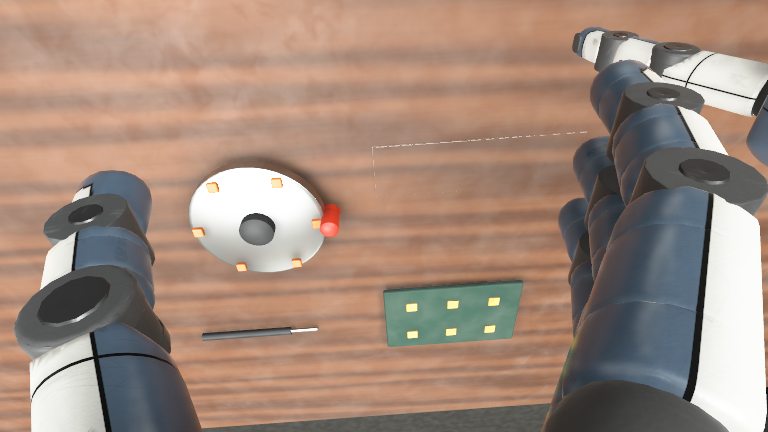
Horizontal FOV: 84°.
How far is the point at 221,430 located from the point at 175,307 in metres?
2.09

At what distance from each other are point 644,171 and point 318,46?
0.38m

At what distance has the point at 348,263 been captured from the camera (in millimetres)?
581

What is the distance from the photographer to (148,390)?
0.07 meters

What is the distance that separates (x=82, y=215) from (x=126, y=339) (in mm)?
49

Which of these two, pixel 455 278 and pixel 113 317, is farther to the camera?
pixel 455 278

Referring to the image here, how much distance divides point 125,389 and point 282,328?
611 millimetres

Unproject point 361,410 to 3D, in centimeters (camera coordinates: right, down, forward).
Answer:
(-4.3, 37.4, 82.2)

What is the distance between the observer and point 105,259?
96mm

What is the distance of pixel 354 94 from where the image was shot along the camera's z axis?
17.15 inches

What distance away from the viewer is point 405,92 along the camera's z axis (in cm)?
43.7

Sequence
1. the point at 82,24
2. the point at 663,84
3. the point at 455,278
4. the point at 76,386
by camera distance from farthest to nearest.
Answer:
the point at 455,278 > the point at 82,24 > the point at 663,84 > the point at 76,386

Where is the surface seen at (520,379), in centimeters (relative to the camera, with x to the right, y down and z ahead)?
(24.9, 29.8, 78.0)

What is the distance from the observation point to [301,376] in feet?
2.44

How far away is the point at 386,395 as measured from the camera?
793 millimetres

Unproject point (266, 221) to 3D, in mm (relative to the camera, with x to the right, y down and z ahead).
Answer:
(-135, 6, 491)

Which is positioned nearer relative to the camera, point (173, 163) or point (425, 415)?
point (173, 163)

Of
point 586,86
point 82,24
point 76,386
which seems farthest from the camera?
point 586,86

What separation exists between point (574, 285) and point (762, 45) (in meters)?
0.48

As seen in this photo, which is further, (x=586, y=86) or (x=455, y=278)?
(x=455, y=278)

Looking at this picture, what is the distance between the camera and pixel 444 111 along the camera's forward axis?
451mm

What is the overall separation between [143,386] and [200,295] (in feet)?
1.92

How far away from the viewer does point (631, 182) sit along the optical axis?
8.1 centimetres
